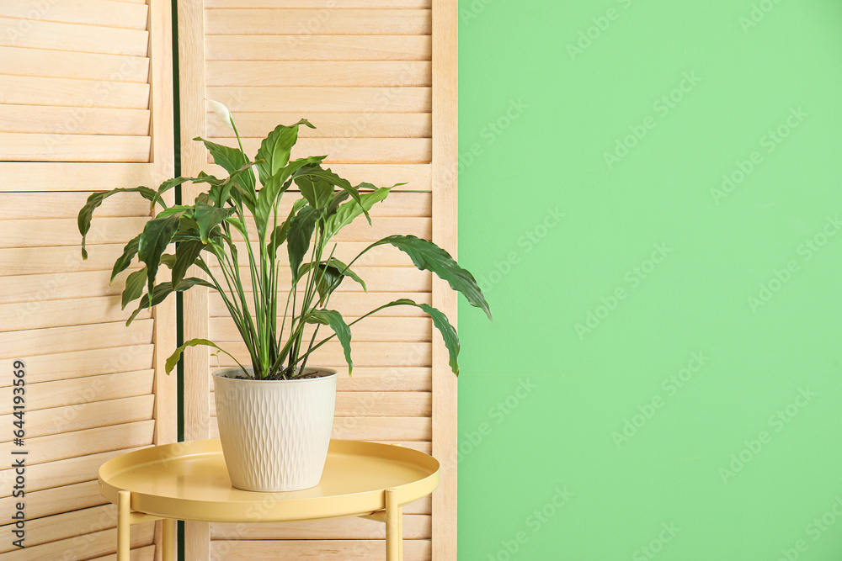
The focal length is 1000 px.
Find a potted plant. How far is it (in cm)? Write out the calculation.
Pixel: (270, 310)
Edge pixels: (220, 105), (311, 485)
Apparent span = √((311 - 220)² + (485 - 105)²) = 391 px
True span ≈ 50.3 cm
Depth = focal length · true span / apparent span = 1000 · 50.3 / 391 = 128.6 cm
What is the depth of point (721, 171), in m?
1.588
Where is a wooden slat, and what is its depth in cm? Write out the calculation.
Pixel: (318, 47)
Edge pixels: (205, 47), (431, 47)
Apparent span = 431 - 205 = 226 px
True span ≈ 34.5 cm
Depth = focal length · true span / apparent span = 1000 · 34.5 / 226 = 152.7 cm
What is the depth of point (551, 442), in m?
1.591
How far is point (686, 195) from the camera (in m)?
1.589
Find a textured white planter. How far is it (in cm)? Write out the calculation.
Pixel: (274, 430)
Edge pixels: (228, 469), (336, 377)
Apparent span = √((336 - 228)² + (469 - 377)²) = 142 px
True span ≈ 18.1 cm
Depth = focal length · true span / apparent span = 1000 · 18.1 / 142 = 127.5 cm
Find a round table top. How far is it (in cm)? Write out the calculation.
Pixel: (221, 501)
Edge pixels: (99, 486), (438, 481)
Apparent span = √((438 - 99)² + (486 - 481)²) = 339 px
True span ≈ 43.9 cm
Depth = focal length · true span / apparent span = 1000 · 43.9 / 339 = 129.5 cm
